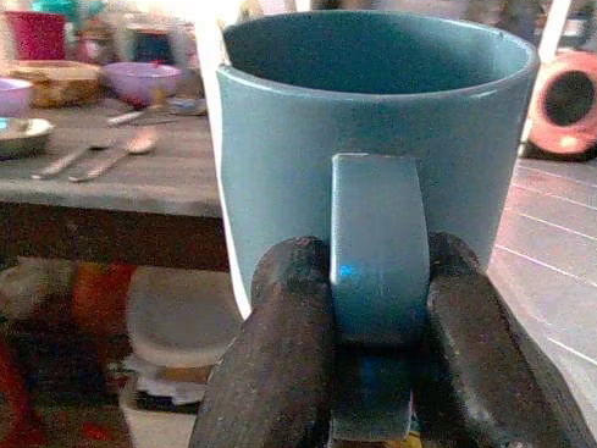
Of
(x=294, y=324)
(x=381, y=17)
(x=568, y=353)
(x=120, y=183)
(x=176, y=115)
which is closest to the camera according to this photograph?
(x=294, y=324)

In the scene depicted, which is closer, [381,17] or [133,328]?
[381,17]

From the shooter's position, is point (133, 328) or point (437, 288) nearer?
point (437, 288)

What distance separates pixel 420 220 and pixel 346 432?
0.04 metres

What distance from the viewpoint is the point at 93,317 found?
947mm

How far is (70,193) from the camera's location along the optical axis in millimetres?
505

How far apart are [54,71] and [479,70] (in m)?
0.85

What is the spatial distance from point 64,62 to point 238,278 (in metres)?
0.89

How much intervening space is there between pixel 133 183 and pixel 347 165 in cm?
47.0

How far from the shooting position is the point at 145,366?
858mm

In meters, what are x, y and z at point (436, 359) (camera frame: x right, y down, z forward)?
(0.019, 0.019, 0.066)

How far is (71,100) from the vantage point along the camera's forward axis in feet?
2.86

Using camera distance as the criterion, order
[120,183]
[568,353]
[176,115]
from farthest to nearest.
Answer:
[176,115]
[120,183]
[568,353]

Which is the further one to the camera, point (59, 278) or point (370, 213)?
point (59, 278)

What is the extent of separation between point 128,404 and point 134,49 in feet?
2.20

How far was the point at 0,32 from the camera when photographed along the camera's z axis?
891 mm

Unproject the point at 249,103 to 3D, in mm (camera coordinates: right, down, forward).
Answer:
(-10, -24, 100)

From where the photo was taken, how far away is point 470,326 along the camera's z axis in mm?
65

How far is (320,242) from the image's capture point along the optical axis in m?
0.10

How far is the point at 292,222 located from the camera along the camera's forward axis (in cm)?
10.7

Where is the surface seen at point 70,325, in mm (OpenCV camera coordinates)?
(-429, 192, 955)

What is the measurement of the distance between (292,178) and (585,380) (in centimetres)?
24.1

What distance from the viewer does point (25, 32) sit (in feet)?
2.90
